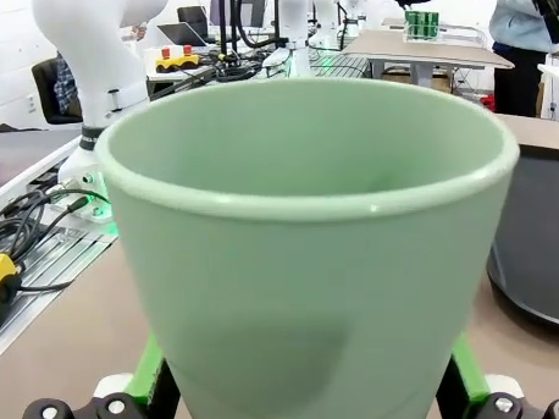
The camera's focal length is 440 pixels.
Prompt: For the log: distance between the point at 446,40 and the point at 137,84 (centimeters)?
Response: 165.5

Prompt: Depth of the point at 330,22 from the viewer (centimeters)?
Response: 223.8

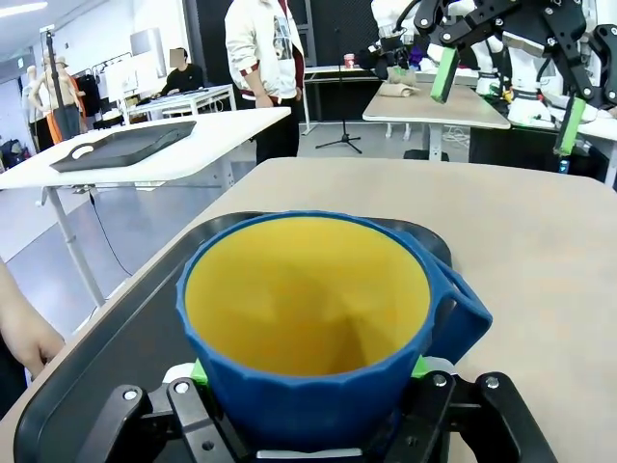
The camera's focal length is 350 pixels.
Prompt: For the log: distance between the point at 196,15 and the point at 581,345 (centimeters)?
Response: 531.6

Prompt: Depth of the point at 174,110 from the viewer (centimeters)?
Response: 333.7

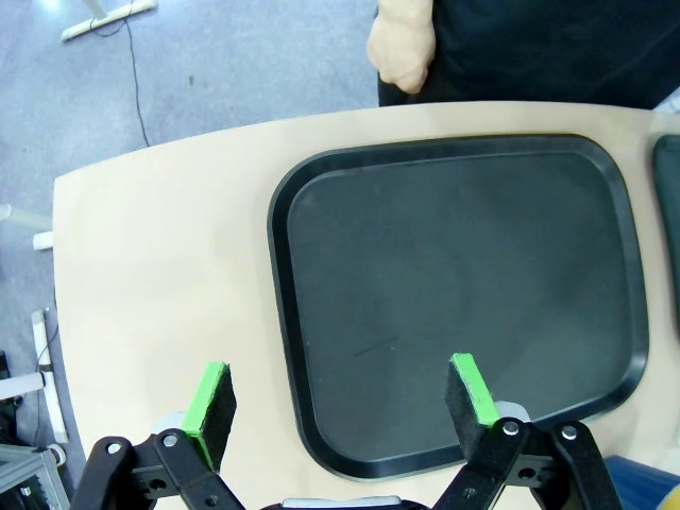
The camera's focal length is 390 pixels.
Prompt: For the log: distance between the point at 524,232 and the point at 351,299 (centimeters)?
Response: 16.0

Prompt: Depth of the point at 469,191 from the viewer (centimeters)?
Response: 30.7

